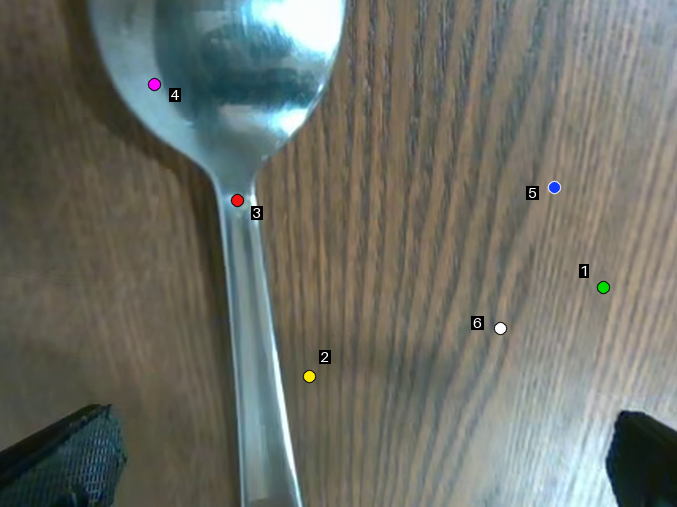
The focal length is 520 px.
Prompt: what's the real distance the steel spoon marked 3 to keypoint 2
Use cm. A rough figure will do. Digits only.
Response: 5

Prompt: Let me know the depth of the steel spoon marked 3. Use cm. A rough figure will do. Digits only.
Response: 11

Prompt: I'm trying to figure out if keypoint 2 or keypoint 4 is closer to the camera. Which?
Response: keypoint 4

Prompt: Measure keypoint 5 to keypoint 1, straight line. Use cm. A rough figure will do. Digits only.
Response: 3

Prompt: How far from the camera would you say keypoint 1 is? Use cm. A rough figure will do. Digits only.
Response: 12

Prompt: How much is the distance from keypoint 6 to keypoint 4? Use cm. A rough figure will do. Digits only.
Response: 9

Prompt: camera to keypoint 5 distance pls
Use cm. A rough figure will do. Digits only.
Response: 11

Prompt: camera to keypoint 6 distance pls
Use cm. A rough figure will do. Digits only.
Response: 12

